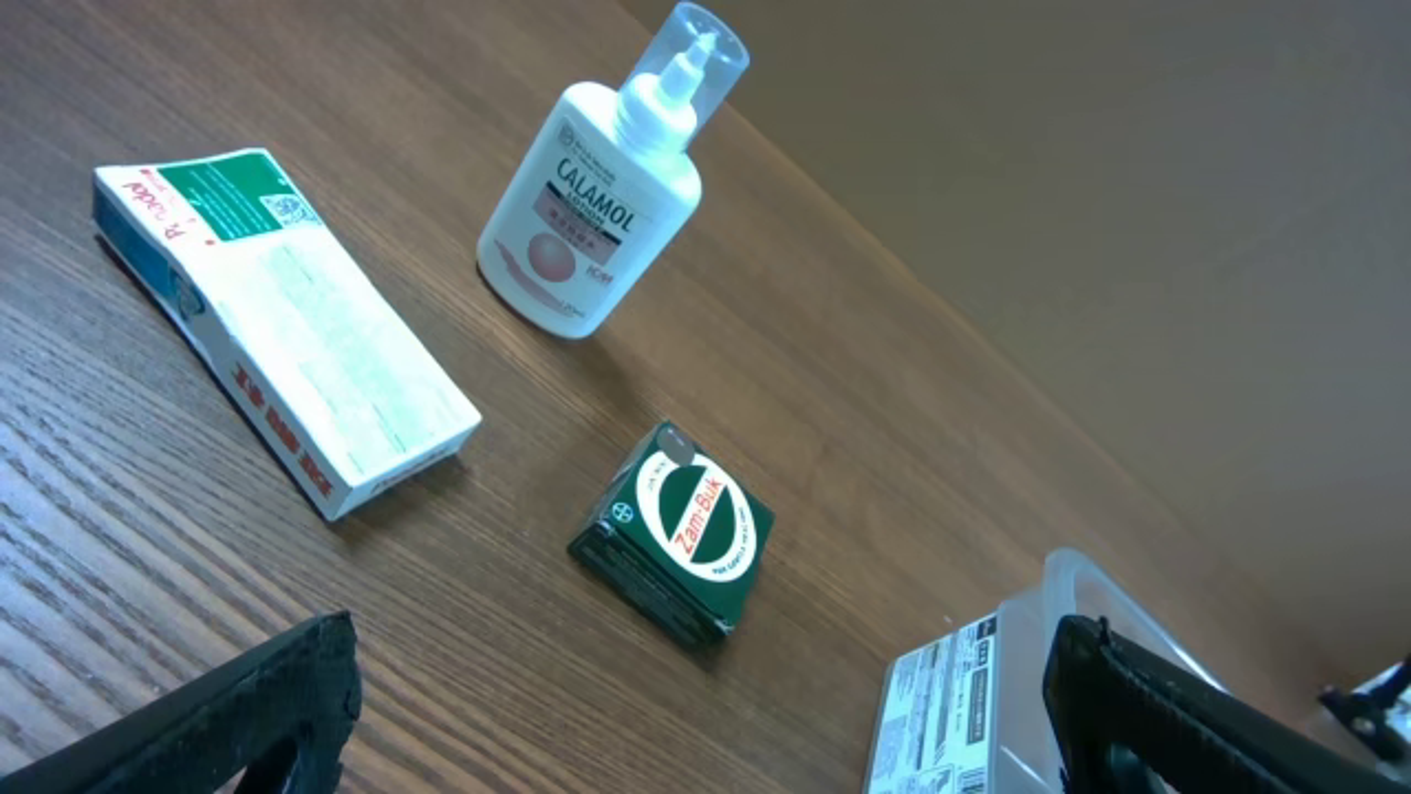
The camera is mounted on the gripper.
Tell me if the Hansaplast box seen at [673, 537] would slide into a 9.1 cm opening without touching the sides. Yes
